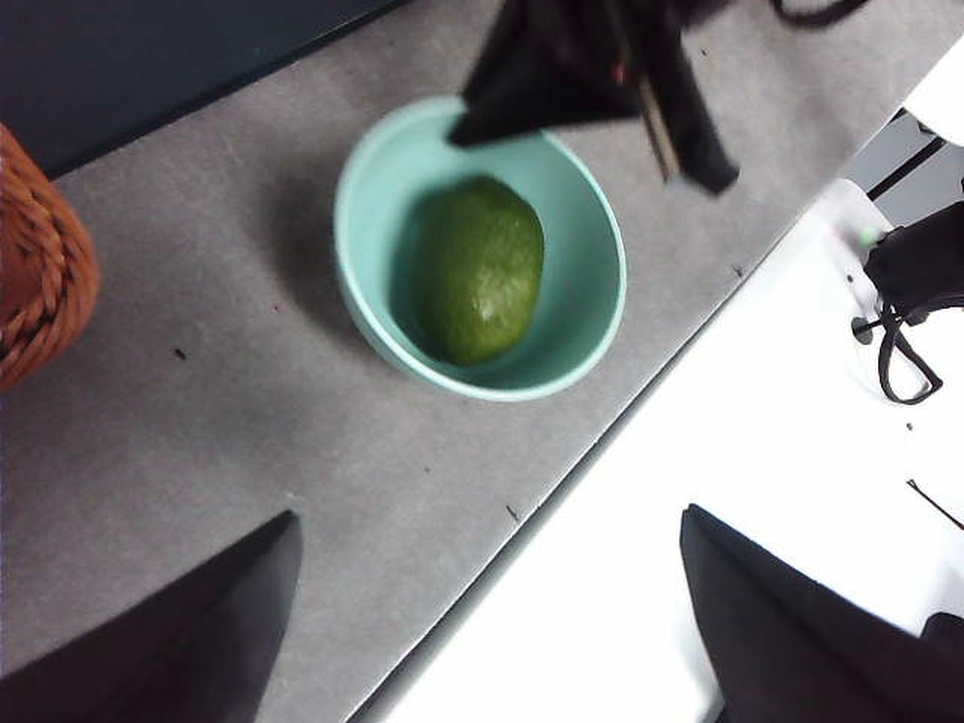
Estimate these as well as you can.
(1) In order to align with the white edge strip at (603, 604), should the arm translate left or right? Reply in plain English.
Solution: Relative to the gripper, the white edge strip at (603, 604) is on the right.
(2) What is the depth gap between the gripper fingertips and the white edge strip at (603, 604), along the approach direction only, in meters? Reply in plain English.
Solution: Measured along the approach axis, the fingertips are short of the white edge strip at (603, 604) by 0.16 meters.
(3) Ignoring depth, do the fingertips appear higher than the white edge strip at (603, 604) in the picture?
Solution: Yes.
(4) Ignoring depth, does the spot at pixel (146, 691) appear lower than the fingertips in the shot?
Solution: Yes.
